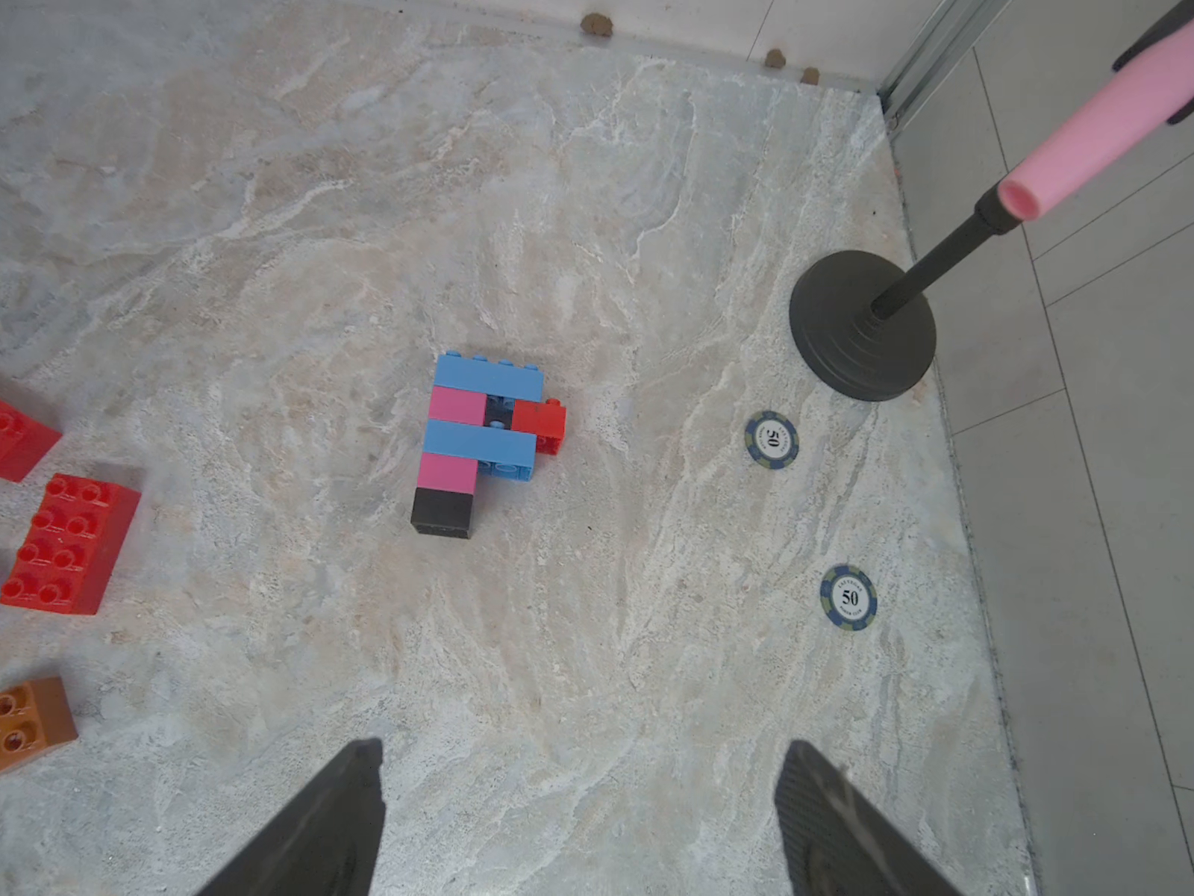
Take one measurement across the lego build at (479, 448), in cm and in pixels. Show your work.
True span ≈ 6.4 cm
Endpoints: (424, 439), (534, 458)
Apparent span = √((534 - 424)² + (458 - 439)²) = 112 px
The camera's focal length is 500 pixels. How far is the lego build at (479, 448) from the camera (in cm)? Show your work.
Distance from the camera = focal length · true span / apparent span = 500 · 6.4 / 112 = 28.6 cm
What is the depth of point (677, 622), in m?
0.32
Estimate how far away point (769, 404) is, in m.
0.37
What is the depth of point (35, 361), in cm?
29.4
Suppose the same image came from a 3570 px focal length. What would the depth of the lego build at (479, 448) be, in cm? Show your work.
Distance from the camera = focal length · true span / apparent span = 3570 · 6.4 / 112 = 204.0 cm
